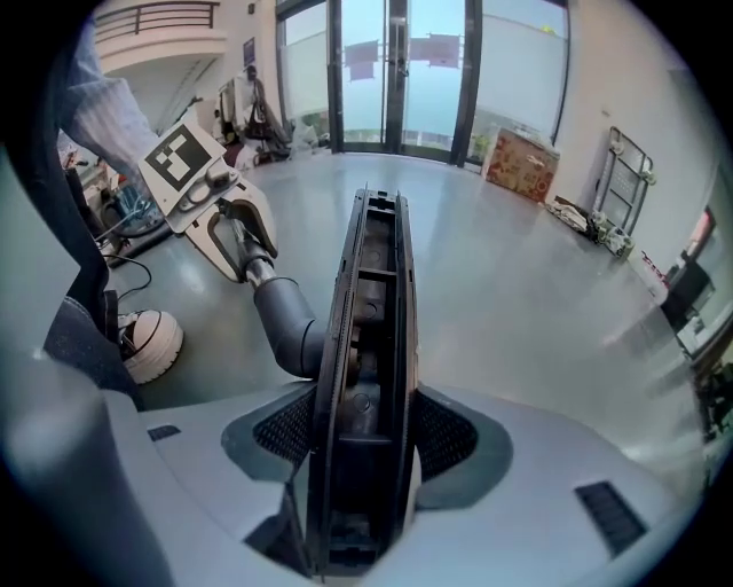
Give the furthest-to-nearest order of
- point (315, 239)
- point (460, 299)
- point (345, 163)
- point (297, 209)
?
point (345, 163) → point (297, 209) → point (315, 239) → point (460, 299)

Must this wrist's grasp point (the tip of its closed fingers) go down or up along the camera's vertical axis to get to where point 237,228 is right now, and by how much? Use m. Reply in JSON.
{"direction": "up", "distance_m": 0.151}

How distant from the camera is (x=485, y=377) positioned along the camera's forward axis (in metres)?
0.169

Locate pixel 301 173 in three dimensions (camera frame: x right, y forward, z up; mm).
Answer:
(-411, 942, 797)

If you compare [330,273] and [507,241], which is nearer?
[330,273]

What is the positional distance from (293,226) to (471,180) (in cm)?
134.3

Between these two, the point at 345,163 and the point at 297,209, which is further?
the point at 345,163

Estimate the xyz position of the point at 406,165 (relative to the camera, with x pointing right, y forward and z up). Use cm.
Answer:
(31.7, 114.4, 102.8)

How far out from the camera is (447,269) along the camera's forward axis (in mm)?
297

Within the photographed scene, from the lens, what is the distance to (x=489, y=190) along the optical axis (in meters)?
0.863

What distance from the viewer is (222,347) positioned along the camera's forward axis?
0.192m

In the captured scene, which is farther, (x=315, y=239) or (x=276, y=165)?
(x=276, y=165)

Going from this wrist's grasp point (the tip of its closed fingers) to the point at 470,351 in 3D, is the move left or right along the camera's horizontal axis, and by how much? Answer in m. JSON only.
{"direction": "right", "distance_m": 0.138}

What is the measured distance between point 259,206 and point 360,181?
68.1 centimetres

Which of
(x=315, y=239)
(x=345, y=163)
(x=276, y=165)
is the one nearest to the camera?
(x=315, y=239)

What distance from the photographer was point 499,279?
0.285 metres

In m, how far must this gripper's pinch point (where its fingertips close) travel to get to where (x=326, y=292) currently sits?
0.167

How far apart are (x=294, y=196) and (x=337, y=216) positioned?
29.8cm

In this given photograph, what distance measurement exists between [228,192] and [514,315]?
0.438 meters

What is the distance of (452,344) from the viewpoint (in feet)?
0.653

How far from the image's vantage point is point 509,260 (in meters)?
0.332

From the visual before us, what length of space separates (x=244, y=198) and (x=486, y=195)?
109.1cm

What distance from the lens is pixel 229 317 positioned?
8.81 inches

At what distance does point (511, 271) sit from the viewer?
0.306 metres

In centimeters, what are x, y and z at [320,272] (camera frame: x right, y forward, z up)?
(-7.7, 28.7, 4.2)

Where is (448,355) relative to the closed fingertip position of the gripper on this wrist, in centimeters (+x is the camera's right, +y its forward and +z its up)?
(10.6, 8.3, -1.7)

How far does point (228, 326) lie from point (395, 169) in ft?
4.076
